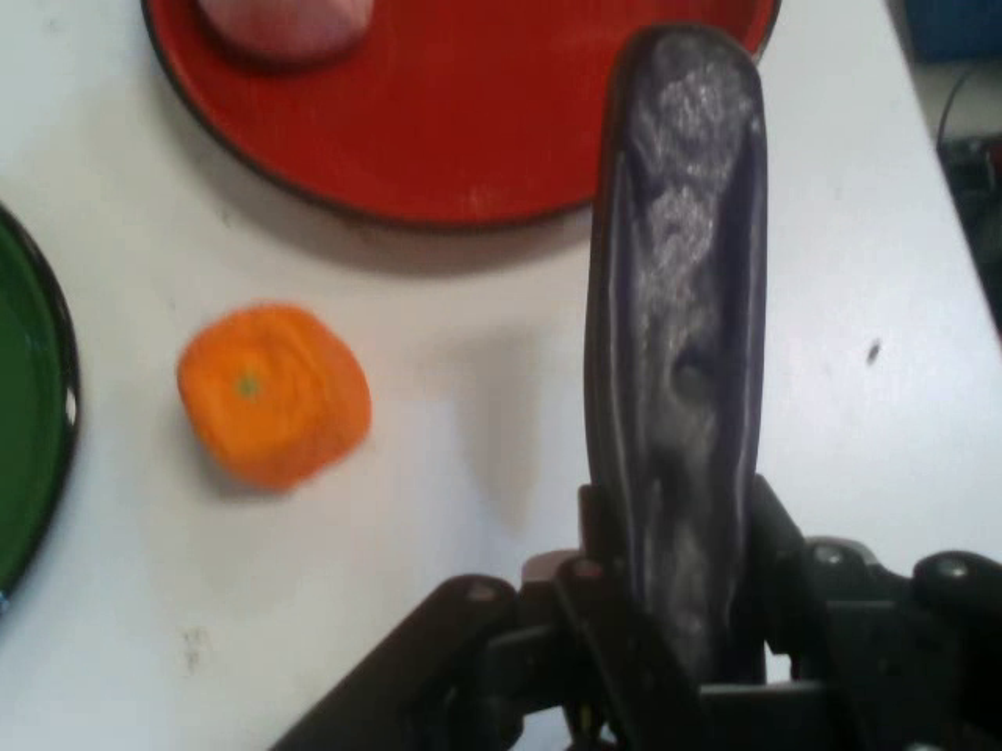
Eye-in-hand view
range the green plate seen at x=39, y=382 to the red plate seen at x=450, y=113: 18 cm
